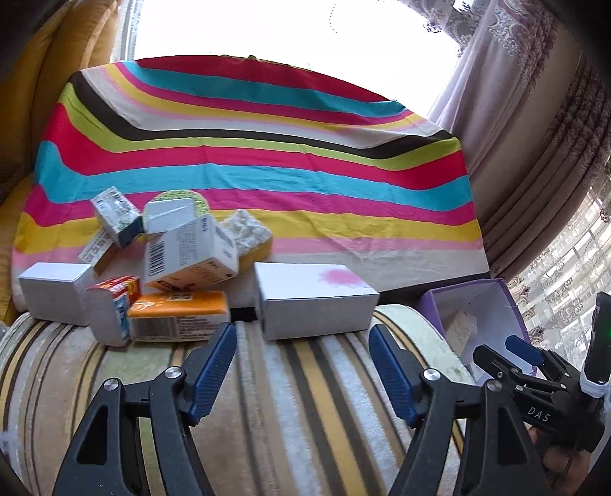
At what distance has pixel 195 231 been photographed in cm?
16.0

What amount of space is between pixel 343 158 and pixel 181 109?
0.393 metres

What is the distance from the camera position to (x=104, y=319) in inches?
4.41

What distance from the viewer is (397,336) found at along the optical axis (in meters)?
0.179

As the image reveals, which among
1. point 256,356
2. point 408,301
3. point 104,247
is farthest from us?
point 408,301

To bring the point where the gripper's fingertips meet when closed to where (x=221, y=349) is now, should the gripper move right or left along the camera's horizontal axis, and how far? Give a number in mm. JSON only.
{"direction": "left", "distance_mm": 34}

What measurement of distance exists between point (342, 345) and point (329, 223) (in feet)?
0.597

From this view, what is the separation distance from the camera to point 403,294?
0.913ft

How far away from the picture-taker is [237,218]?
22.8 cm

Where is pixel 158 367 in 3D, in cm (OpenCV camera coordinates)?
(-9.1, 6.6, 12.0)

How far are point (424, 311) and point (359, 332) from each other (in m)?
0.155

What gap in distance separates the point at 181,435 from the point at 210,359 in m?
0.038

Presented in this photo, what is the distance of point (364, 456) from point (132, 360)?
15.4cm

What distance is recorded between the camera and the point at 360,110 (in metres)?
0.584

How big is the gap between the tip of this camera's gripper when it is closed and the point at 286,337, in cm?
3.8

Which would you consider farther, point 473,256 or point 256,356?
point 473,256

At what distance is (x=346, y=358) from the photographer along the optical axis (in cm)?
15.4

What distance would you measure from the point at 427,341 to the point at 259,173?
1.020 ft

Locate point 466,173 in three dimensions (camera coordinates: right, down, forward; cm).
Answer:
(39.6, -21.9, 43.3)

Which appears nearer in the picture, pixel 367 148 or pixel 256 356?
pixel 256 356

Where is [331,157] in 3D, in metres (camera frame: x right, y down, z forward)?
(0.061, -0.214, 0.438)

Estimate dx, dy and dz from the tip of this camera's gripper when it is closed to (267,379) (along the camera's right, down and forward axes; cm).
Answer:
(-2.0, 3.6, 0.1)

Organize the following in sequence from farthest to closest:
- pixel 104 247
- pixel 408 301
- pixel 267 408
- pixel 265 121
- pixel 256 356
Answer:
1. pixel 265 121
2. pixel 408 301
3. pixel 104 247
4. pixel 256 356
5. pixel 267 408

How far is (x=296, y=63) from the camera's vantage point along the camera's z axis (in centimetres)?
48.5

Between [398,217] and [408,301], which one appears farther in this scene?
[398,217]

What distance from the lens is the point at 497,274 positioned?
80.4cm

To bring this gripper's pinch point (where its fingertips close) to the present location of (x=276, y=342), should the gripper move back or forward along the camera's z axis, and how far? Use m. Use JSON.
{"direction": "forward", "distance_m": 0.033}
